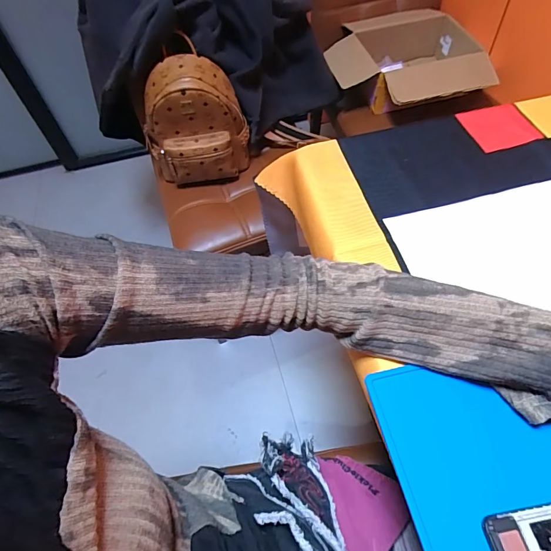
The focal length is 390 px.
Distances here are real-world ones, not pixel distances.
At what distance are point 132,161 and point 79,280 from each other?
1700mm

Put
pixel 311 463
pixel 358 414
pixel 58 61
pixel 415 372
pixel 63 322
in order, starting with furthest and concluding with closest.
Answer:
pixel 58 61
pixel 358 414
pixel 311 463
pixel 415 372
pixel 63 322

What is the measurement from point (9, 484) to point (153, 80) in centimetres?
78.8

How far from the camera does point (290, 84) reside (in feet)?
3.352

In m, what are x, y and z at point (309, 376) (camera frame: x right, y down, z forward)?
(0.098, 0.293, 1.125)

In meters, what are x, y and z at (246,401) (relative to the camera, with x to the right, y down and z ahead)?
(-0.083, 0.359, 1.105)

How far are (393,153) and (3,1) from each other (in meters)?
1.480

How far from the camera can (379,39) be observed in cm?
115.0

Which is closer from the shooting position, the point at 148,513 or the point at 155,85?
the point at 148,513

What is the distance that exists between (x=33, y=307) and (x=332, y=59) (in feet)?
3.734

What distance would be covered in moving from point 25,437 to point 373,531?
1.187 feet

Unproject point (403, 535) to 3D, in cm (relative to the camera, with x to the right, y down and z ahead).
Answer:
(13.9, 28.1, 41.9)

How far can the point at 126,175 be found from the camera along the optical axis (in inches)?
71.27

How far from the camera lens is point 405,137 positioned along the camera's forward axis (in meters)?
0.521

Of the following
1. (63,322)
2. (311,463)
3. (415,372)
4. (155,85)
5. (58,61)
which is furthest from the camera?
(58,61)

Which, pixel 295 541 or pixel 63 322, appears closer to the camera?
pixel 63 322

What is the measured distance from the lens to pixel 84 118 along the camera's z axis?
1567 millimetres

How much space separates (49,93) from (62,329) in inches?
64.90

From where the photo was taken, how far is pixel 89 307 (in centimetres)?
24.3

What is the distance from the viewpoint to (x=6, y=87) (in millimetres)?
1494

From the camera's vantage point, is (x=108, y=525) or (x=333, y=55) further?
(x=333, y=55)

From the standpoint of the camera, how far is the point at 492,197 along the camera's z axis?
455 millimetres

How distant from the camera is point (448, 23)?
1115 millimetres
